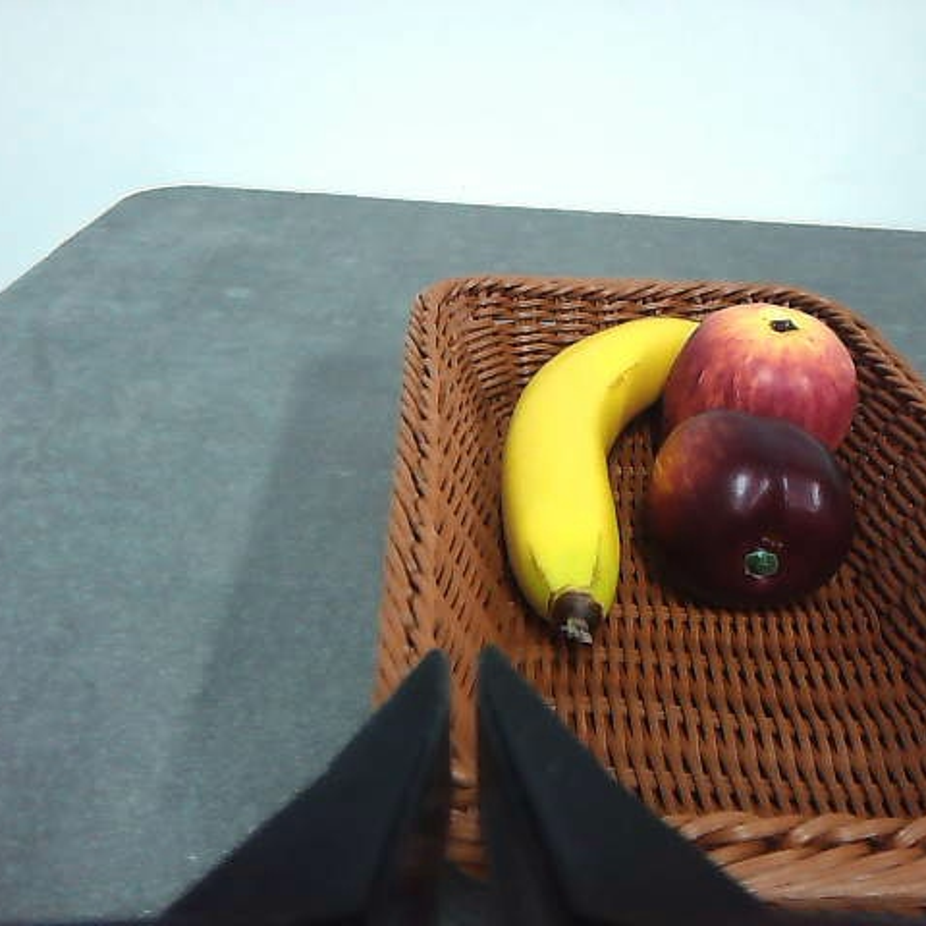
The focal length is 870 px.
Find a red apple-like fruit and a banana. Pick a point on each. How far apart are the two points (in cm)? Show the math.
Red apple-like fruit: at (764, 365), depth ≈ 31.2 cm
Banana: at (570, 473), depth ≈ 28.6 cm
Offset across the image ≈ 8.2 cm
Depth offset = 31.2 - 28.6 = 2.6 cm
Distance = √(offset across the image² + depth offset²) = √(8.2² + 2.6²) = 8.6 cm
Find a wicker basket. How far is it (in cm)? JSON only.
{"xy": [720, 741], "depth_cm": 24.8}
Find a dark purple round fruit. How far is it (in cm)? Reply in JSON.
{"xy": [751, 504], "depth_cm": 26.6}
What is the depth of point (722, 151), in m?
0.674
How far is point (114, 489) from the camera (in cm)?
34.6
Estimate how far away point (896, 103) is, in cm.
65.2
